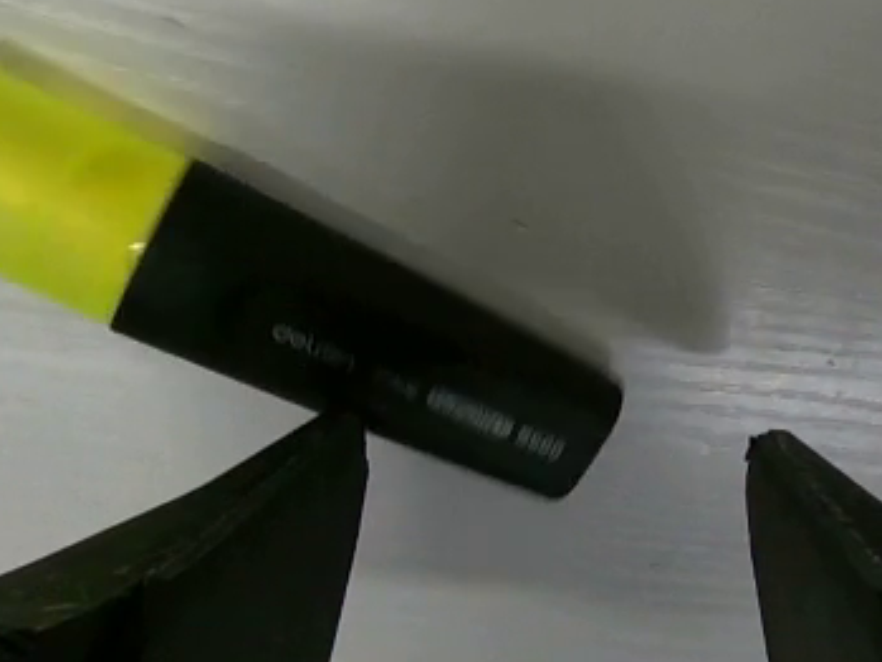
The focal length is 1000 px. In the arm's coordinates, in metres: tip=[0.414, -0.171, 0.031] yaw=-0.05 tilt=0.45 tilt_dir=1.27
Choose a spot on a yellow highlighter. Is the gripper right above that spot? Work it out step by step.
Yellow highlighter: at (13, 178)
Where the gripper would land: (545, 422)
Error right in the image ≈ -0.067 m
Error up in the image ≈ 0.043 m
Image right, in the arm's axes = (cos(yaw), sin(yaw)) = (cos(-0.05), sin(-0.05)) = (0.999, -0.050)
Image up, in the arm's axes = (-sin(yaw), cos(yaw)) = (0.050, 0.999)
Move = error right · image right + error up · image up = -0.067 · (0.999, -0.050) + 0.043 · (0.050, 0.999) = (-0.065, 0.046) m
Goal = tip + move = (0.414, -0.171) + (-0.065, 0.046) = (0.349, -0.125) m
Length of the move = √((-0.065)² + 0.046²) = 0.080 m
Lined up (within 0.02 m)? 0.080 ≥ 0.02, so no
